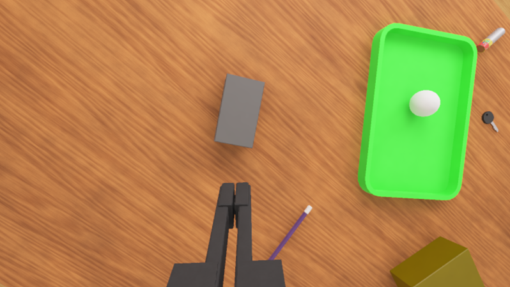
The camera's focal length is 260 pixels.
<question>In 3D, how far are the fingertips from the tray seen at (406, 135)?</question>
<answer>around 371 millimetres</answer>
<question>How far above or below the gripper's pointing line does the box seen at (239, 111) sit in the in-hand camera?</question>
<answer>4 millimetres up</answer>
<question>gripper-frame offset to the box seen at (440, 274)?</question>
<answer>291 millimetres right; 236 millimetres down; 151 millimetres forward</answer>
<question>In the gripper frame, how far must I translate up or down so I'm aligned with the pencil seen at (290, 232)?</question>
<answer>178 millimetres down</answer>
